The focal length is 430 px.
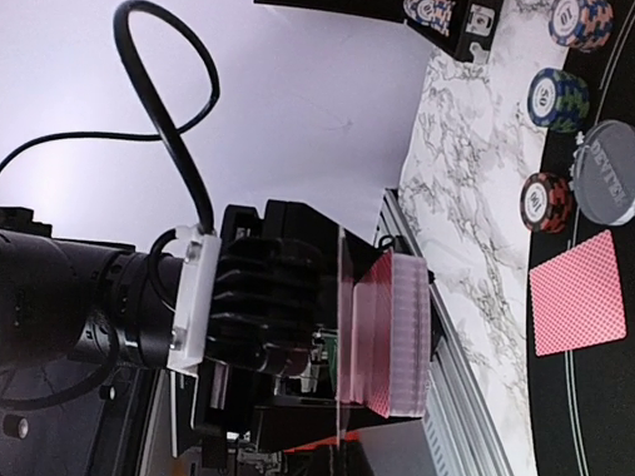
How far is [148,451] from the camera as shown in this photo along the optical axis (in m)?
5.135

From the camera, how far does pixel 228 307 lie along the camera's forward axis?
0.335 feet

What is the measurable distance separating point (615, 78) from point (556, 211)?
9.3cm

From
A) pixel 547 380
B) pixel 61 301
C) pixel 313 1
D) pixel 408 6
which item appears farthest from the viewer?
pixel 313 1

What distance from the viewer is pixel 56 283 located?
14.7 cm

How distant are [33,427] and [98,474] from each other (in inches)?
47.49

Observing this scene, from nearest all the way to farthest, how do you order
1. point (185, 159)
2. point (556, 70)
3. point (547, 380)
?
point (185, 159), point (556, 70), point (547, 380)

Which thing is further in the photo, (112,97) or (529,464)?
(112,97)

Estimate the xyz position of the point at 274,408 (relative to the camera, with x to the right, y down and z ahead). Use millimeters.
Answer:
(-17, 67, 160)

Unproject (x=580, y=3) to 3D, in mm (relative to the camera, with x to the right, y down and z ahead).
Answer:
(155, -141, 198)

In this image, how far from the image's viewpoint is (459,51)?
36.2 cm

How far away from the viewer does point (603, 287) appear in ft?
0.693

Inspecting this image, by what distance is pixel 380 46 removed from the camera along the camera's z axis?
579 mm

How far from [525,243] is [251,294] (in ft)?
0.872

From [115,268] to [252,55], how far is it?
479 millimetres

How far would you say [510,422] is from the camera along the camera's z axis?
292 millimetres

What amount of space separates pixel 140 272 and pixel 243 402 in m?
0.074

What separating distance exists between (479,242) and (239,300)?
326 millimetres

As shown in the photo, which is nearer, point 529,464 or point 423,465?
point 529,464

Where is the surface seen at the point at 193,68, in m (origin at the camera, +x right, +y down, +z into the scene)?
(-0.183, -0.248, 0.584)

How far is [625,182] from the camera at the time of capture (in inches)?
7.45

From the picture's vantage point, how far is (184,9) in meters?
0.533
